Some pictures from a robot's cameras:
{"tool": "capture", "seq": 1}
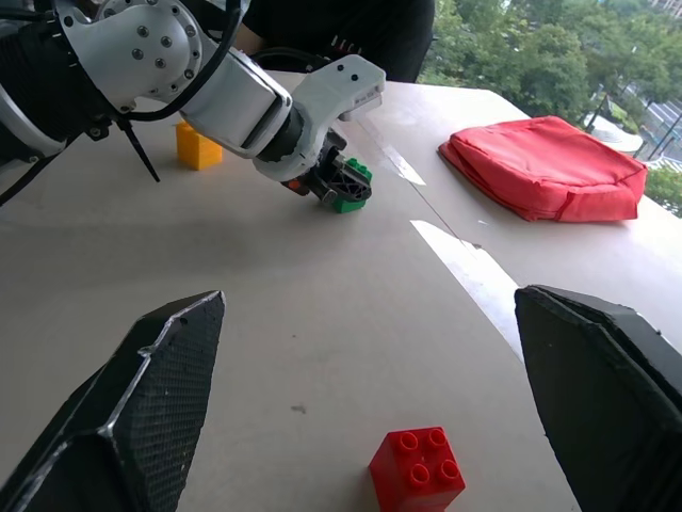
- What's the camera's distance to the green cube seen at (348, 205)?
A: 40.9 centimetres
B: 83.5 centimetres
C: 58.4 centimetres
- A
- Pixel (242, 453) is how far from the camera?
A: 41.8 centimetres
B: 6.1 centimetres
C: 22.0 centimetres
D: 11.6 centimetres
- C
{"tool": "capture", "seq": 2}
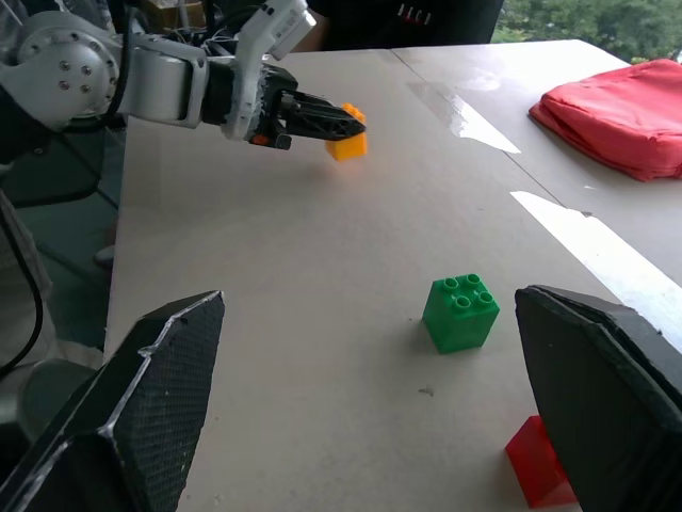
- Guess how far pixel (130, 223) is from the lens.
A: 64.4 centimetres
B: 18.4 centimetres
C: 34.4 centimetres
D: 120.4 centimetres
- C
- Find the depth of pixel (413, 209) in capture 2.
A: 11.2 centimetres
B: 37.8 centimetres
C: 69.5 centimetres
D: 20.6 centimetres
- B
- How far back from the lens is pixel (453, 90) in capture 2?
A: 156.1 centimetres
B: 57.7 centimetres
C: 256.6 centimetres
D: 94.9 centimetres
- B
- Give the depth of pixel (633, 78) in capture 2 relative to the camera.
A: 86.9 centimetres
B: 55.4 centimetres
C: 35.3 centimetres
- B
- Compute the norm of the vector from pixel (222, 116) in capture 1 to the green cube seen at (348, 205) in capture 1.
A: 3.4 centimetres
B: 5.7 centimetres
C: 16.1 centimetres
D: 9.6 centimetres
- C
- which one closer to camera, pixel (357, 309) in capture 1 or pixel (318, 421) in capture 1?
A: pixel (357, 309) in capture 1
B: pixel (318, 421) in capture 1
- B
